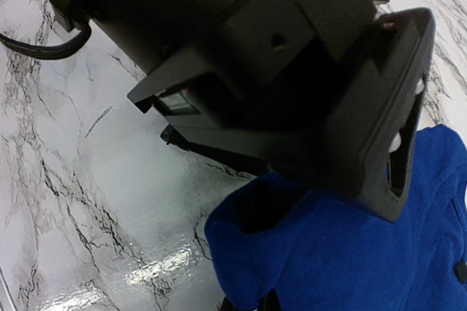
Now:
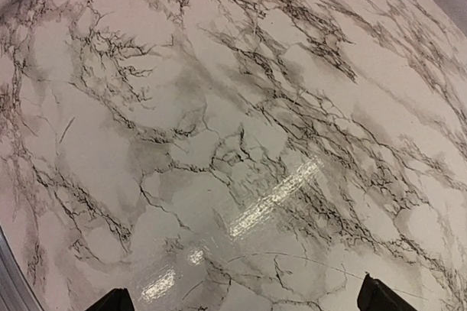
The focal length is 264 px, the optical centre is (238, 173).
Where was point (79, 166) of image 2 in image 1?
[109, 180]
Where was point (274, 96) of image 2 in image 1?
hidden
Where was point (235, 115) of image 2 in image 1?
hidden
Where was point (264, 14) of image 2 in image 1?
hidden
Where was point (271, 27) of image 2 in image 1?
hidden
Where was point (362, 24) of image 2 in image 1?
[458, 77]
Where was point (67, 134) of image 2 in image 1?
[98, 128]
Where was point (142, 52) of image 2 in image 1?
hidden
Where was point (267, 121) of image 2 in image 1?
hidden
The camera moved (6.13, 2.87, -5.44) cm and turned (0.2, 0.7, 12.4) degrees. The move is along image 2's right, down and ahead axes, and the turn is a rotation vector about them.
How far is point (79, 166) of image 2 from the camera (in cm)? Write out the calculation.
In image 1: (109, 180)
Lens distortion: too large to triangulate
Estimated depth ≈ 20.7 cm
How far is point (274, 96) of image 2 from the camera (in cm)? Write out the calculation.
In image 1: hidden, so can't triangulate
Estimated depth ≈ 23.4 cm
